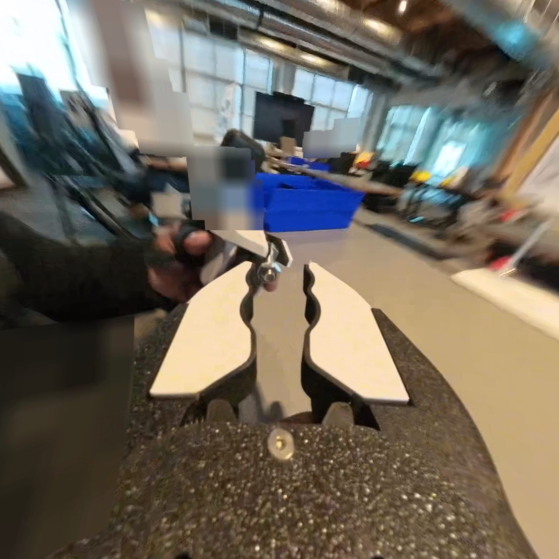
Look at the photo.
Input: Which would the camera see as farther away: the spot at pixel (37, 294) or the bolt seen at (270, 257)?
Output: spot at pixel (37, 294)
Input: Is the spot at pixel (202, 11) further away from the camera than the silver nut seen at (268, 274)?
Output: Yes.
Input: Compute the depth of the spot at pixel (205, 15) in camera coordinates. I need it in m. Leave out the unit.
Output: 4.6
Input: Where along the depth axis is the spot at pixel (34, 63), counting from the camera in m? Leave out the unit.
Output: 3.4
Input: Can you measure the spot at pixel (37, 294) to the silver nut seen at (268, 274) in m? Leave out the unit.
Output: 0.3
